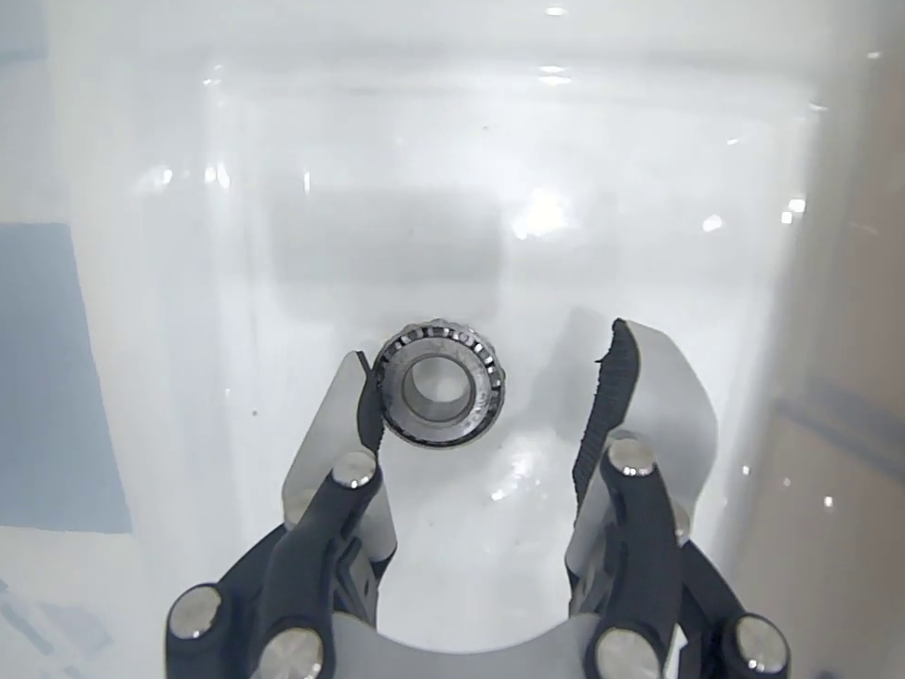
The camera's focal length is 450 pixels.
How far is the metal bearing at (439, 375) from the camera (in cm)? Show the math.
Real size ≈ 3.5 cm
Endpoints: (426, 322), (456, 445)
Size in the image = sqrt((456 - 426)^2 + (445 - 322)^2) = 127 px
Distance from the camera = focal length * real size / size in the image = 450 * 3.5 / 127 = 12.4 cm
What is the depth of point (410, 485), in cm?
15.0
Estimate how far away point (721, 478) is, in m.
0.144
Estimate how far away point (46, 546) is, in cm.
16.5
